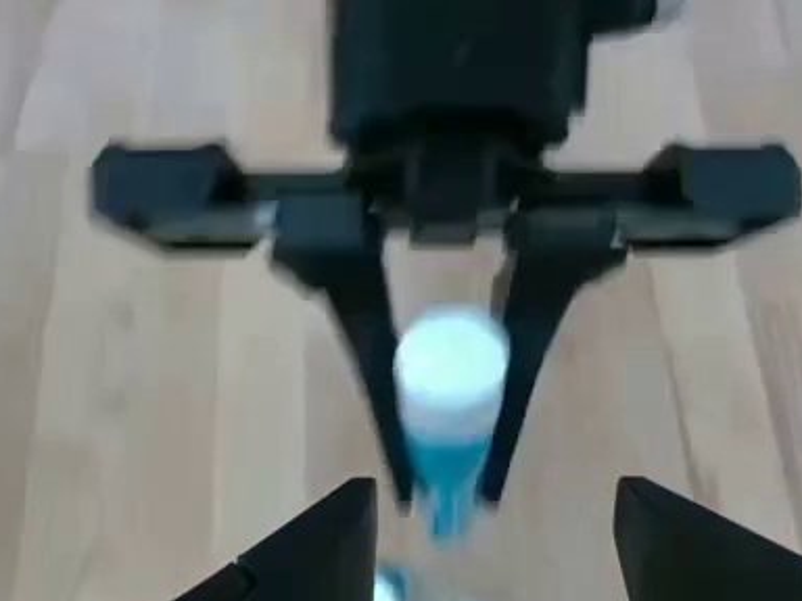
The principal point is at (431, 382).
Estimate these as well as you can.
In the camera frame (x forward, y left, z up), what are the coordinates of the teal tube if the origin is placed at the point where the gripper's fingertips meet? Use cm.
2.5, 0.8, 1.2
